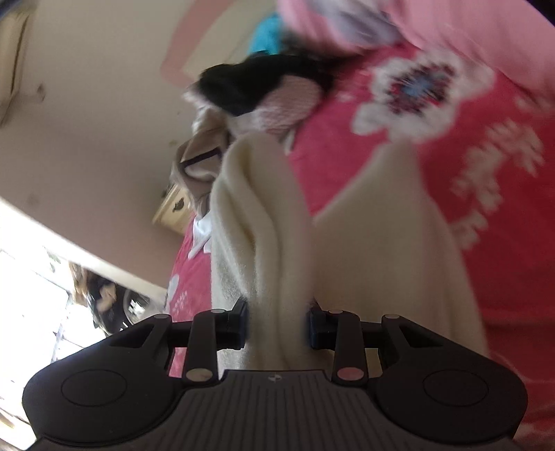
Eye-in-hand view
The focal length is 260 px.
Prompt: Depth estimate for point (322, 326), please.
(a) 9.3 centimetres
(b) 6.3 centimetres
(c) 20.4 centimetres
(d) 13.8 centimetres
Response: (a)

Prompt: I need to know which of point (75, 299) and point (438, 315) is farther from the camera.
(a) point (438, 315)
(b) point (75, 299)
Response: (b)

Prompt: Where along the depth axis is point (129, 253), counting from the camera?
(a) 151.7 centimetres
(b) 99.2 centimetres
Response: (a)

Prompt: What depth does the camera see point (231, 334) at?
(a) 5.8 centimetres
(b) 9.1 centimetres
Response: (b)

Prompt: Need the closer of point (235, 424) and point (236, 62) to the camera.
(a) point (236, 62)
(b) point (235, 424)
Response: (b)

Prompt: Straight-line distance, point (438, 315) to point (235, 424)?
(a) 22.5 centimetres
(b) 15.4 centimetres
(c) 33.0 centimetres
(d) 48.3 centimetres
Response: (b)

